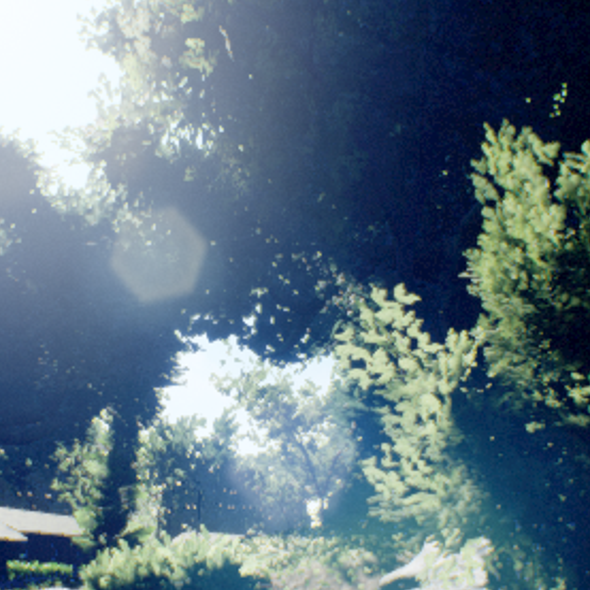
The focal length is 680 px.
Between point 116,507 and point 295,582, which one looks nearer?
point 295,582

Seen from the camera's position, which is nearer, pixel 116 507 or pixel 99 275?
pixel 99 275

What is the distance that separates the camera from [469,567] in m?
4.66

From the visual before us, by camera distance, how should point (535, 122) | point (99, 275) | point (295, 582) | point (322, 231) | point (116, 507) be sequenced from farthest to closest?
point (116, 507)
point (99, 275)
point (535, 122)
point (322, 231)
point (295, 582)

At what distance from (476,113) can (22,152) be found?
23874 millimetres

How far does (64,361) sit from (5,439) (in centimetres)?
690

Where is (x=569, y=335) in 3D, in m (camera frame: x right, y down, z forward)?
(1.73, 0.28, 4.62)

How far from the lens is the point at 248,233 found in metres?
25.6

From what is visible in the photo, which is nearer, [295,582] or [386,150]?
[295,582]

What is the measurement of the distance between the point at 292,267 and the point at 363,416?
1871 centimetres

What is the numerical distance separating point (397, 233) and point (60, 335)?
20385 millimetres

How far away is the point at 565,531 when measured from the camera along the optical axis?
181 inches

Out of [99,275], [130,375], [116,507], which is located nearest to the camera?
[99,275]

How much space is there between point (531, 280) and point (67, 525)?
241 ft

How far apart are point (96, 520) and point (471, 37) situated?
60556 mm

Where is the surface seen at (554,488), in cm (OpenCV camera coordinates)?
(156, 120, 430)

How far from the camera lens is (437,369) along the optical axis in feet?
15.2

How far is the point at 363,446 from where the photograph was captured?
37599 mm

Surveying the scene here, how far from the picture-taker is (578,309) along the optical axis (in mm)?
4662

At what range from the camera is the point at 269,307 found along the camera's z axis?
101ft

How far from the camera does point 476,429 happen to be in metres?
4.27

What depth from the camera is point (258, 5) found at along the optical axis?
903 inches

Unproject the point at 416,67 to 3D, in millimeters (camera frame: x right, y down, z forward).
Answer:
(4060, -7845, 25145)
